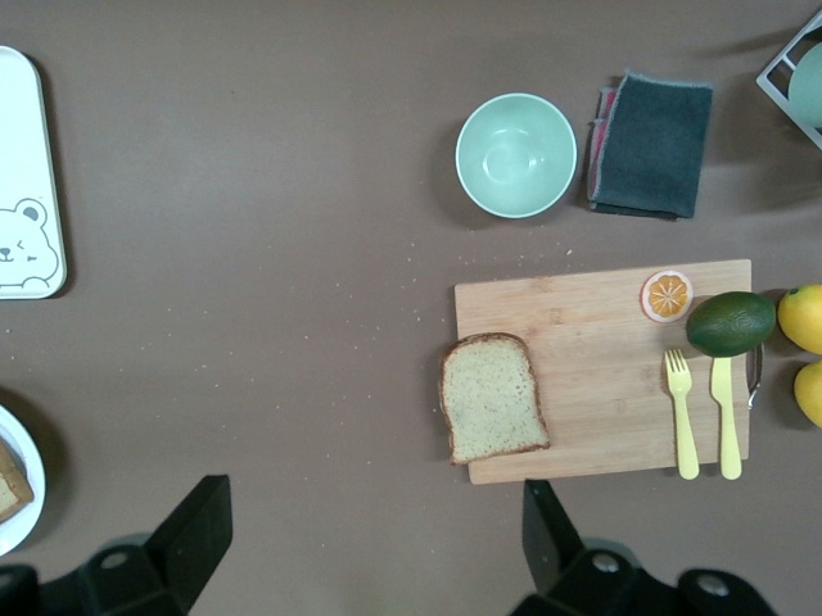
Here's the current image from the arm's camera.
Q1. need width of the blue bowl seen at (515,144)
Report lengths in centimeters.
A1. 11.8

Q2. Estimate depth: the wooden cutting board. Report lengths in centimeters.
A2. 56.1

